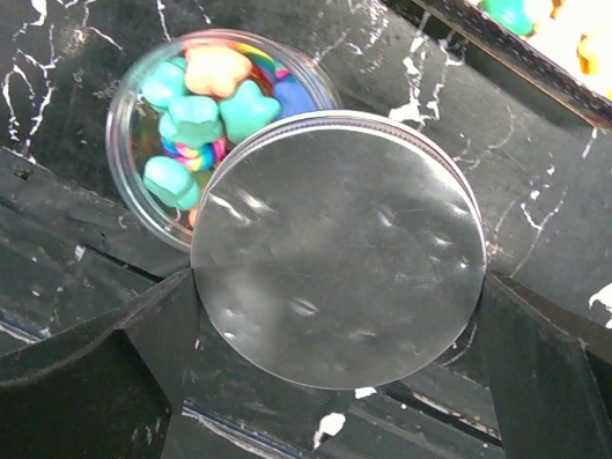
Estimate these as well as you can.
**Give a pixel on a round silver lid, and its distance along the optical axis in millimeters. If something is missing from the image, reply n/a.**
(339,247), 138 millimetres

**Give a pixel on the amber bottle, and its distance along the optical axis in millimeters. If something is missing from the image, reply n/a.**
n/a

